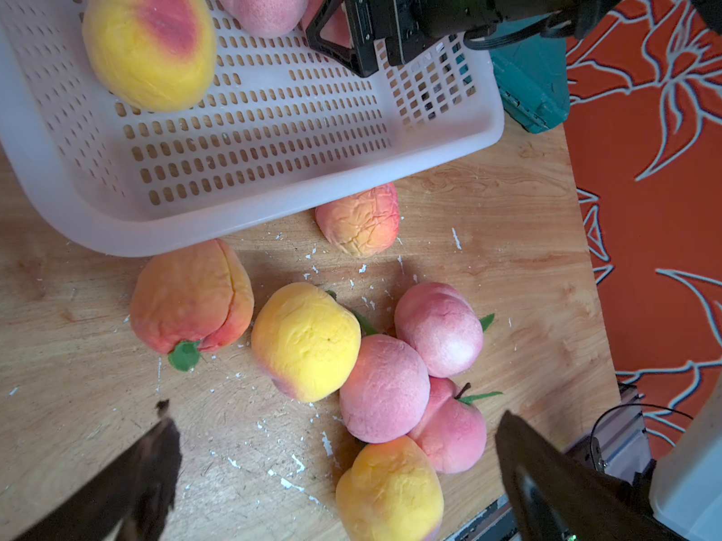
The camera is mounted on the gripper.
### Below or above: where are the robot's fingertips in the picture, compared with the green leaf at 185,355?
below

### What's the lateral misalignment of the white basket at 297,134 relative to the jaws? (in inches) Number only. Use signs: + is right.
-1.1

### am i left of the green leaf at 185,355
no

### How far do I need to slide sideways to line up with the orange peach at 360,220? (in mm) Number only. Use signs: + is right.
27

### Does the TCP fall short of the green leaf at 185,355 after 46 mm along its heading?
yes

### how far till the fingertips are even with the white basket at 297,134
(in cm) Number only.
24.5

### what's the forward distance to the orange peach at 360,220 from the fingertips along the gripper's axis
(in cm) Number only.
16.9

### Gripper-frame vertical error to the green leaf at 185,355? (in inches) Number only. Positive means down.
1.8

